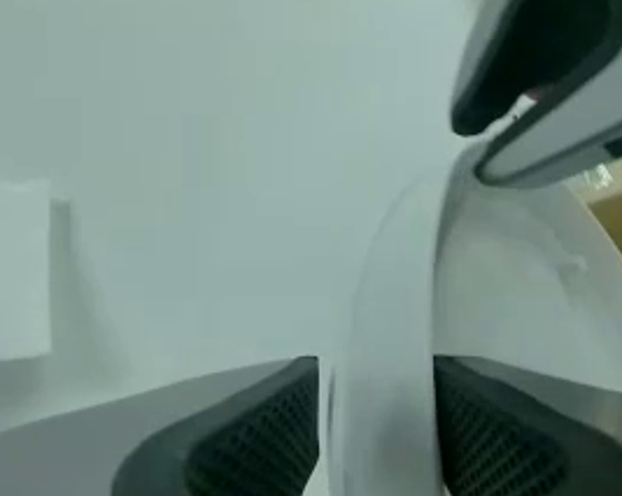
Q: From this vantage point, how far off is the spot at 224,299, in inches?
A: It's 11.0 inches away.
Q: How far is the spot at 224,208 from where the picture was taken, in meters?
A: About 0.299 meters.
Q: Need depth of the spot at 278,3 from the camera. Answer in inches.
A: Approximately 16.1 inches.
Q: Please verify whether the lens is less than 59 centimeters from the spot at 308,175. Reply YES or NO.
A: YES
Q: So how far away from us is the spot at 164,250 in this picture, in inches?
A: Its depth is about 10.1 inches.
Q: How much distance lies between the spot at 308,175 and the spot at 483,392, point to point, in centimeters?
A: Close to 32.5 centimeters.
